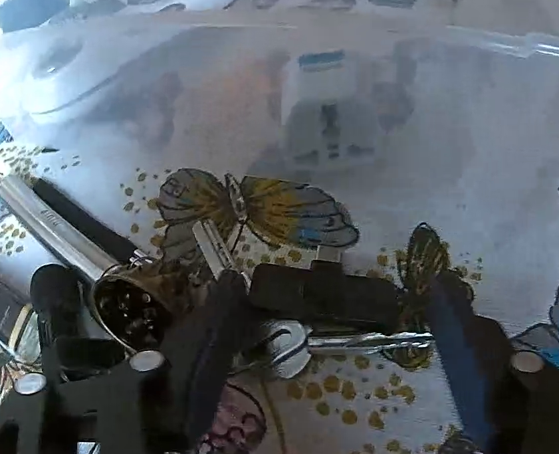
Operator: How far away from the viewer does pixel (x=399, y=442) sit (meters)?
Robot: 0.099
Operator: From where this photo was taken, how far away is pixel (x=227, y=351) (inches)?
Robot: 3.7
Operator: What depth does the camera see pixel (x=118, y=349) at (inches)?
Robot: 4.8
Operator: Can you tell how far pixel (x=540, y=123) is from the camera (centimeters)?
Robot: 9.2
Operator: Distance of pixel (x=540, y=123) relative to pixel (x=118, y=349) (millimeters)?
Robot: 141
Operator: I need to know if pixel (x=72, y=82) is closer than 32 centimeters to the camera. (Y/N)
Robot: Y
